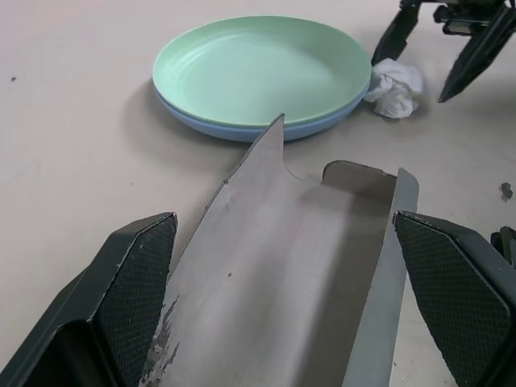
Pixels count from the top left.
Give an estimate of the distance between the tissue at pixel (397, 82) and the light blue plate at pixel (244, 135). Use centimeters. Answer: approx. 14.9 centimeters
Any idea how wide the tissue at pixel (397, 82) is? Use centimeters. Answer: approx. 4.0 centimeters
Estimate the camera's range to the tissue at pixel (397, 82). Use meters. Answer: approx. 0.276 meters
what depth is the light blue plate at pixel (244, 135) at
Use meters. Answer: approx. 0.230 meters
